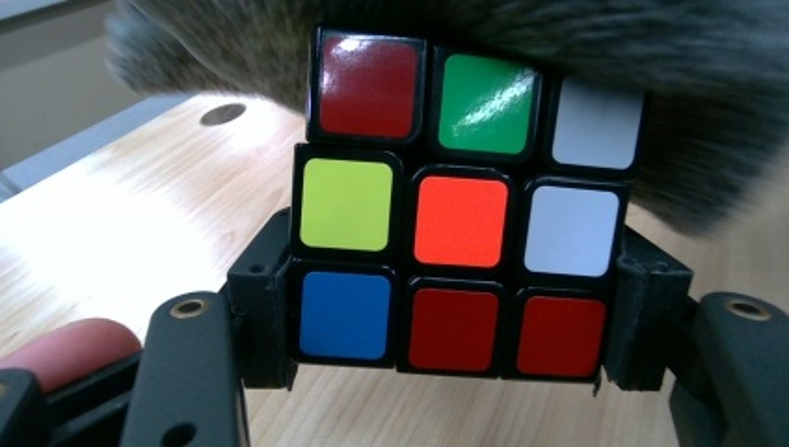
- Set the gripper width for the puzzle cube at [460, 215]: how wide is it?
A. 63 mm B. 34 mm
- A
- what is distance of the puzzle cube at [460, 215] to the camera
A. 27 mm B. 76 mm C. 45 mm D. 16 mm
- B
